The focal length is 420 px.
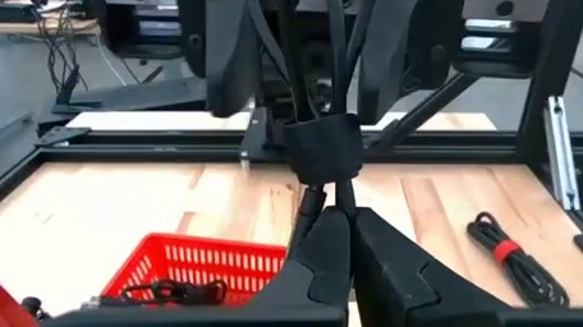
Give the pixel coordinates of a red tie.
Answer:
(505, 250)

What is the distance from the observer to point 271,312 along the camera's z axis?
0.119 ft

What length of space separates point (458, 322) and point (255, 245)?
1.099ft

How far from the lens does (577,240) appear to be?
43.1cm

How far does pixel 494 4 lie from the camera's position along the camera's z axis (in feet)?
0.47

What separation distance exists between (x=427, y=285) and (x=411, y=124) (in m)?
0.52

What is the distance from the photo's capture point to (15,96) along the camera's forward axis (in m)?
3.03

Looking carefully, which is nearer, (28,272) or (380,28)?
(380,28)

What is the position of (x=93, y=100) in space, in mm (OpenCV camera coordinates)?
(-576, -186, 1238)

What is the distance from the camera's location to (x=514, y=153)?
0.57 meters

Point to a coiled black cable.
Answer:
(527, 272)

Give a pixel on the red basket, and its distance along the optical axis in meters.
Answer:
(203, 271), 0.393 meters

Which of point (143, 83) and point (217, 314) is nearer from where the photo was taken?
point (217, 314)

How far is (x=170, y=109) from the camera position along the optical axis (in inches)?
46.48

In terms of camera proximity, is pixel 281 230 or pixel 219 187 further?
pixel 219 187

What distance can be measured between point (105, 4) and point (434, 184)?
0.47 metres

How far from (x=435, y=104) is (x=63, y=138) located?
554mm

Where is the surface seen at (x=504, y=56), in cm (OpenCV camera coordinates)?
(8.1, -4.1, 15.2)

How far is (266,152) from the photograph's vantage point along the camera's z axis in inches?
23.17

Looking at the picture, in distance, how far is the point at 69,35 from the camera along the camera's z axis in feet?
5.88
